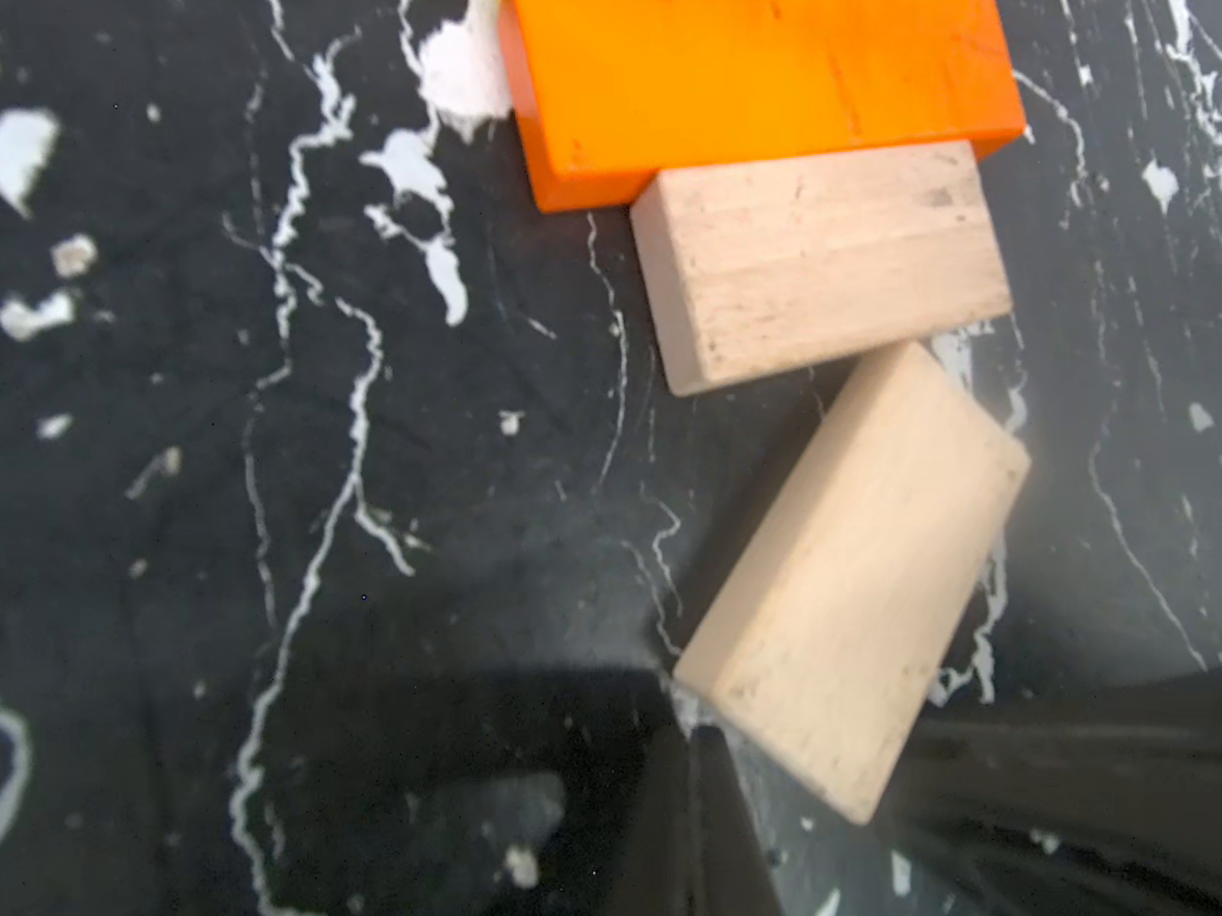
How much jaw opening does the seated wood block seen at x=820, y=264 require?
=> 2.8 cm or so.
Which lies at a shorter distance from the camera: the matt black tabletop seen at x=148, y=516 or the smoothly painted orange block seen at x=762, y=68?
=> The matt black tabletop is nearer the lens.
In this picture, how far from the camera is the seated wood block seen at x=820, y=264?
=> The camera is 10.3 cm from the seated wood block seen at x=820, y=264.
